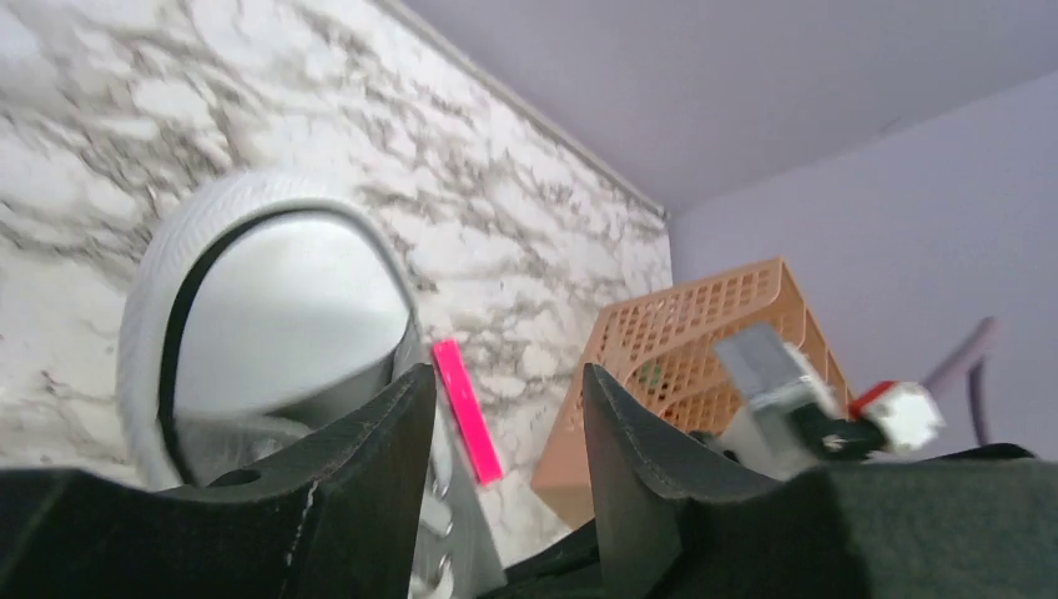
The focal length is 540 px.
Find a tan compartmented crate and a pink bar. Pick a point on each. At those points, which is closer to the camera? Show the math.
Tan compartmented crate: at (655, 331), depth ≈ 73.0 cm
Pink bar: at (446, 350), depth ≈ 57.3 cm
Compare the depths: 57.3 < 73.0
Closer to the camera: pink bar
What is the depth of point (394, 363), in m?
0.18
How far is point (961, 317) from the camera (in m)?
0.76
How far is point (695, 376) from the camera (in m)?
0.73
